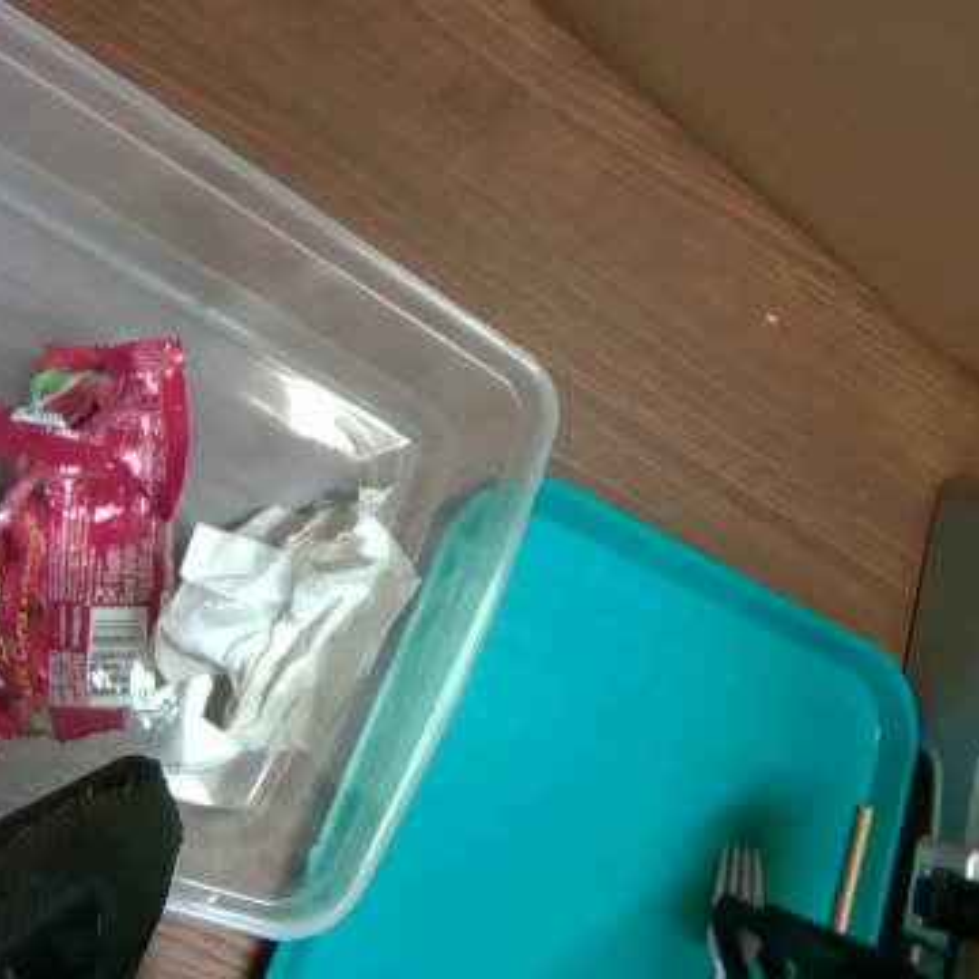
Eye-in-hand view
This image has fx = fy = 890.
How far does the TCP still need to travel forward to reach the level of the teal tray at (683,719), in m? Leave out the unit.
0.267

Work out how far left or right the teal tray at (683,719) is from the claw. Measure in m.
0.042 to the right

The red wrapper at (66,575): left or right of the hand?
left

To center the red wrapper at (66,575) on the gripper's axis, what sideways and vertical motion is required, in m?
0.173 to the left / 0.078 down

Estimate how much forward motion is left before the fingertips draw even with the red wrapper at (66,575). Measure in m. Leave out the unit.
0.173

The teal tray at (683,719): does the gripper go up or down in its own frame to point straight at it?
down

